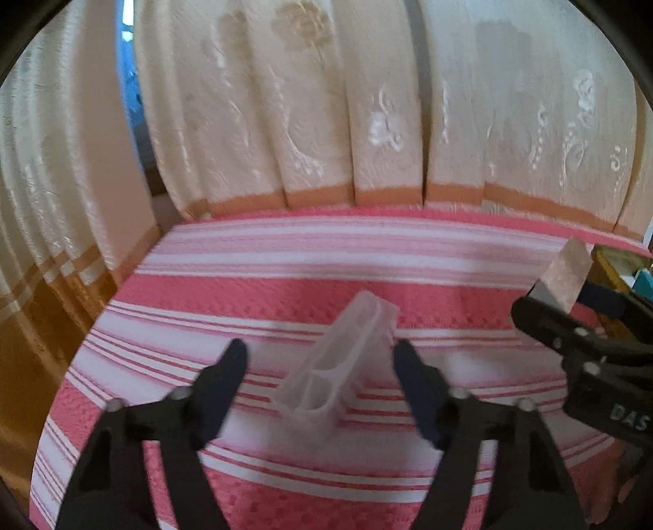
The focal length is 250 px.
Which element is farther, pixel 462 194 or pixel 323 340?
pixel 462 194

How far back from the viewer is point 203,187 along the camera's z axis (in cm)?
33.0

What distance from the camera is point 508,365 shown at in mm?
132

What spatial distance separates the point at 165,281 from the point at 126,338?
85 mm

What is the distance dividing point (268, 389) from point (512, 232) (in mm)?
343

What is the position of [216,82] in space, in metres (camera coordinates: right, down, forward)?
(-0.125, -0.240, 0.215)

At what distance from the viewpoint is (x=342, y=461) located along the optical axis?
0.108 metres

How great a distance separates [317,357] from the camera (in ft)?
0.353

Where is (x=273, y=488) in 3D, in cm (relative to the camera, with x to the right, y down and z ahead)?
(-2.5, 11.3, 9.8)

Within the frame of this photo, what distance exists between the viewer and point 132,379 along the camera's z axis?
0.152 m

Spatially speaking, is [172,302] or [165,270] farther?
[165,270]

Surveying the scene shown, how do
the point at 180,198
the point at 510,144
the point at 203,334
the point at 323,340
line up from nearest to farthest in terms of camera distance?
the point at 323,340 → the point at 203,334 → the point at 510,144 → the point at 180,198

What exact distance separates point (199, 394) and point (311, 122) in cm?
30.0

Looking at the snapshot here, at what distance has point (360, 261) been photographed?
240mm

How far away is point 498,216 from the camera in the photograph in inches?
11.56

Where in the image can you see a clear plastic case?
(338, 367)

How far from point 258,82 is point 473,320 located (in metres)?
0.334

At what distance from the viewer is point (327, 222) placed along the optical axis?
0.305 m

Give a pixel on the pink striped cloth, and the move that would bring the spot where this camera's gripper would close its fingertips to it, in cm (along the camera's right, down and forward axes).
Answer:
[285,285], offset (-3.0, -2.9, 9.3)
